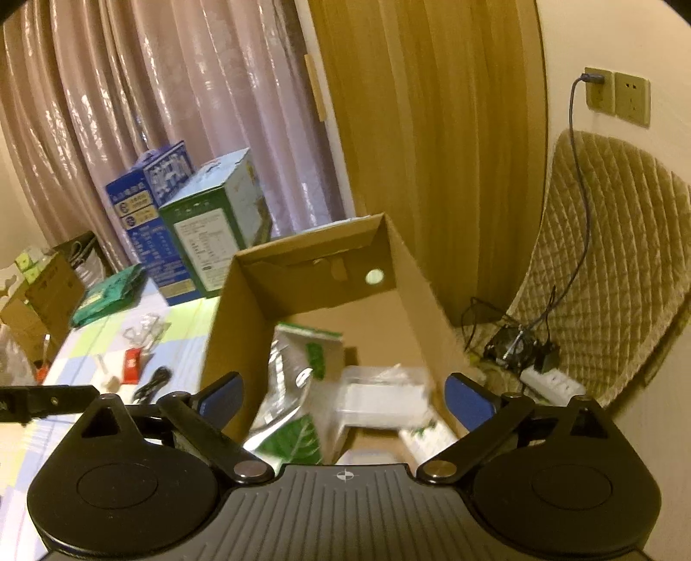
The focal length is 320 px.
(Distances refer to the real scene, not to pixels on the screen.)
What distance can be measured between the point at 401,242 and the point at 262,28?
1.28m

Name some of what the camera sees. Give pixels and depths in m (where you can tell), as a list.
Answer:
- open cardboard box [242,311]: 0.400 m
- quilted chair [605,268]: 0.457 m
- green bag [108,294]: 0.610 m
- coiled black cable [151,384]
- blue carton [147,216]: 0.473 m
- silver-green foil bag [294,376]: 0.319 m

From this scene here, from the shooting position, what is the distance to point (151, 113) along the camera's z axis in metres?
1.12

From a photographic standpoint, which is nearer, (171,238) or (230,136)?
(171,238)

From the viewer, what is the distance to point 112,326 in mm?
592

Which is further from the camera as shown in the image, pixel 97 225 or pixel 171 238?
pixel 97 225

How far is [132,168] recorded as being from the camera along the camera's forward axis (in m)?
0.44

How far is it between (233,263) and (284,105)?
1107 mm

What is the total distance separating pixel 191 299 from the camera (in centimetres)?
59.2

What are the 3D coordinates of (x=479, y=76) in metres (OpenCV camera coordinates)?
(0.285, -0.468, 0.516)

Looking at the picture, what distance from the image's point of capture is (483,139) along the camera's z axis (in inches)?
23.95

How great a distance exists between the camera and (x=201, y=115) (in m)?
1.21

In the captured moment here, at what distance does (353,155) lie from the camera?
0.62m

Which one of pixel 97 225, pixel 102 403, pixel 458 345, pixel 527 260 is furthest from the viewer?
pixel 97 225

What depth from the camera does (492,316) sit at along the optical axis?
2.750 feet

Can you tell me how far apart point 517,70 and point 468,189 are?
12.61 inches

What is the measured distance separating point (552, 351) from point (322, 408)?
58.3 centimetres

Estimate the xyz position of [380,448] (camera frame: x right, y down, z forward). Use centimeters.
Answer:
(3.7, 15.3, 30.6)
